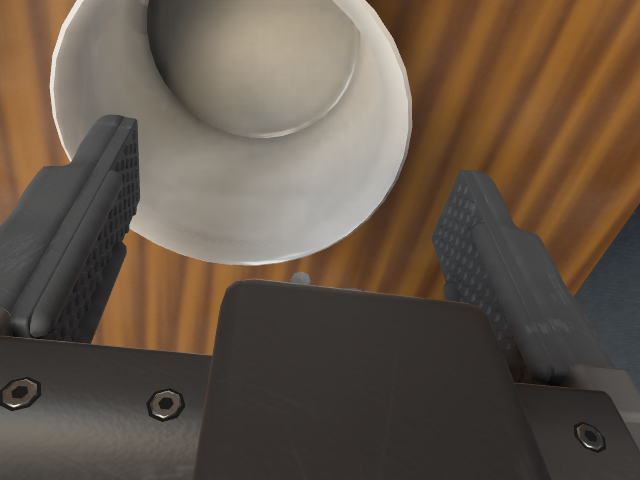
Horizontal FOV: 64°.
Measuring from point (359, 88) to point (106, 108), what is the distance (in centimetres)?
10.1

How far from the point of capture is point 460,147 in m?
0.26

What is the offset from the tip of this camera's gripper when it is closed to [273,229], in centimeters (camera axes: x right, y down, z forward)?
(-1.1, 1.3, 3.8)

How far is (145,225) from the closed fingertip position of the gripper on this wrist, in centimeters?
6.0

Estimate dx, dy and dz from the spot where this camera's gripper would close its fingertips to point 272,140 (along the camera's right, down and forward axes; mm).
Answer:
(-17, -31, 91)

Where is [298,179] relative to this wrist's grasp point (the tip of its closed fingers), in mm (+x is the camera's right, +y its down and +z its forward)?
(-3, -8, 59)

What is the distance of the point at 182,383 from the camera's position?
0.07 m

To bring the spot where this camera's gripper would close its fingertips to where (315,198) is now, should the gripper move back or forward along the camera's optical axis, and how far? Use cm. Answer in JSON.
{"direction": "forward", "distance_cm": 4.3}

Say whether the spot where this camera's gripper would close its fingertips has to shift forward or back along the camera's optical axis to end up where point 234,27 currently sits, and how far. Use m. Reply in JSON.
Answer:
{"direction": "forward", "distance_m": 0.061}

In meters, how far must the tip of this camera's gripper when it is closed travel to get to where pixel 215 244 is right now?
0.05

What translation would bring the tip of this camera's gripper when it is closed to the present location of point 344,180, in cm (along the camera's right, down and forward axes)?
(1.6, -0.5, 3.6)

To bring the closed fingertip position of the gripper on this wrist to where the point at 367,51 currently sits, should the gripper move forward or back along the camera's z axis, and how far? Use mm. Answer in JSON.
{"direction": "forward", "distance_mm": 40}

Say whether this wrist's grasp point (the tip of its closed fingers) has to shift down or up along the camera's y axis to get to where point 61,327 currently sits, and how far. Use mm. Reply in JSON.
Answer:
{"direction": "down", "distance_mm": 35}

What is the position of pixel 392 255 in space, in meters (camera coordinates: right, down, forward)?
(0.044, 0.009, 0.310)

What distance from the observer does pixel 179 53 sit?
22.5 cm

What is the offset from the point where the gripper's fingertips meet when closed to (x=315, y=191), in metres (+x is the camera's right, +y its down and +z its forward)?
(0.005, -0.002, 0.047)

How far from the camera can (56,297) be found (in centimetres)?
9.0

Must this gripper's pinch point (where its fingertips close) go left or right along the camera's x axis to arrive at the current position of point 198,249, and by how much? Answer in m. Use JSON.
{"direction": "left", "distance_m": 0.038}

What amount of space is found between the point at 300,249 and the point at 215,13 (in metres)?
0.11

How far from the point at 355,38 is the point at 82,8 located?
4.83 inches
